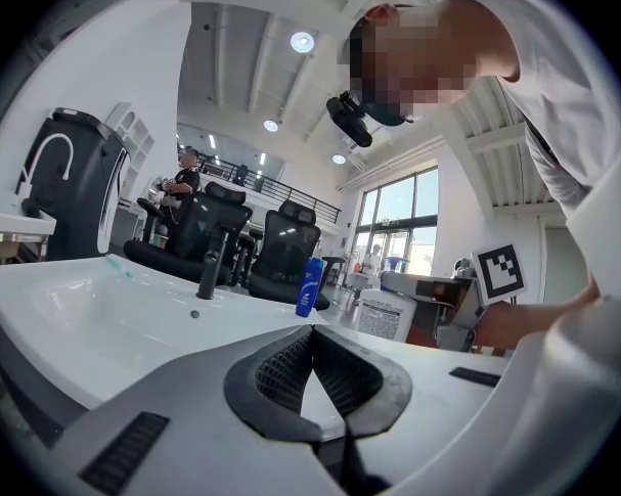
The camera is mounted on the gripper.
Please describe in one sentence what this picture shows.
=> The picture shows a gripper in front of a white sink in a bright, high-ceilinged room, with a person in a white shirt leaning in close and office chairs and other people in the background.
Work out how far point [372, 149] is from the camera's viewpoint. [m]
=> 5.21
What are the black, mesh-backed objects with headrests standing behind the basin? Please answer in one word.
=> Chairs
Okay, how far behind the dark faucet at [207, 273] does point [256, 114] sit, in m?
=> 4.81
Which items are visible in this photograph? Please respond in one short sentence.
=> A white sink with a dark faucet, a blue bottle, a white container with a label, black office chairs, a black-and-white square marker, a gripper and several people are visible.
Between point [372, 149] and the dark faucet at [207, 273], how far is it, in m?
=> 6.77
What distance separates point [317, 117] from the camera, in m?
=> 4.94
